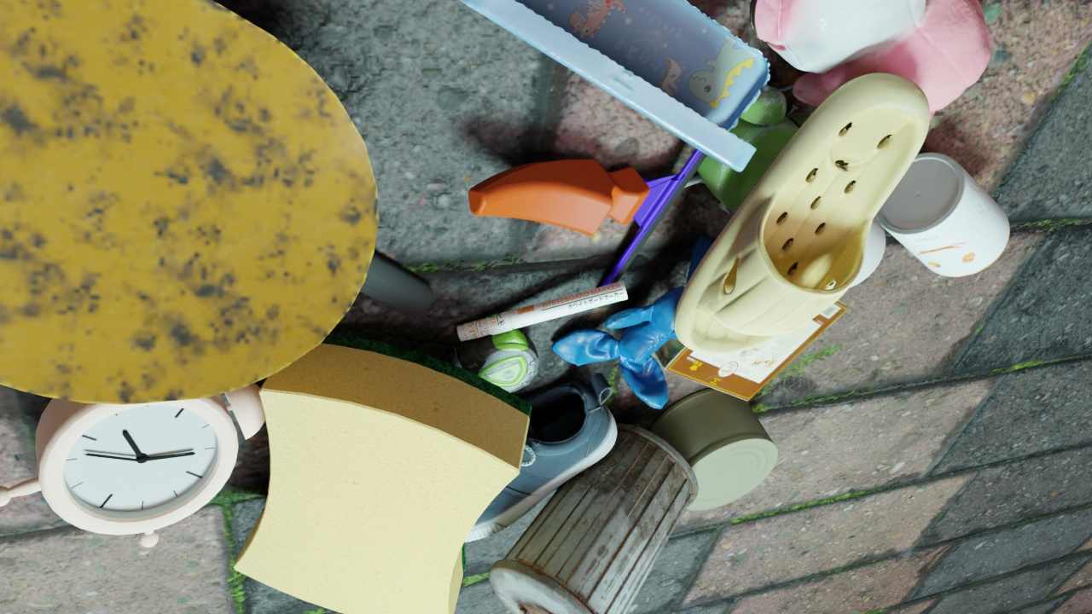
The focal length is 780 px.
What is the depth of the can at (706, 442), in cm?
87.4
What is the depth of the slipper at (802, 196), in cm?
57.5
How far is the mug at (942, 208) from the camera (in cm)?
71.8
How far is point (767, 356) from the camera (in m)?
0.75
